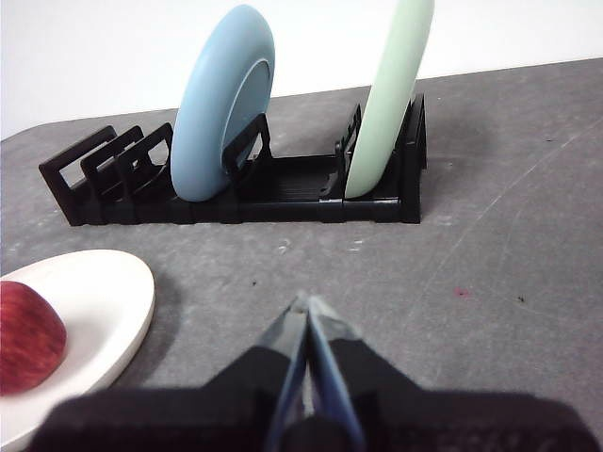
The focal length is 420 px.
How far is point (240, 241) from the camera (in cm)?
40.5
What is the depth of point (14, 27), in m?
0.844
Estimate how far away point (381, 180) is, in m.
0.387
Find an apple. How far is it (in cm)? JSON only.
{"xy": [32, 330], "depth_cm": 27.4}
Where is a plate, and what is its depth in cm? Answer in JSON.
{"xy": [99, 289], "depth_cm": 36.8}
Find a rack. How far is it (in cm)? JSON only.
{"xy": [124, 188], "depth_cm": 46.0}
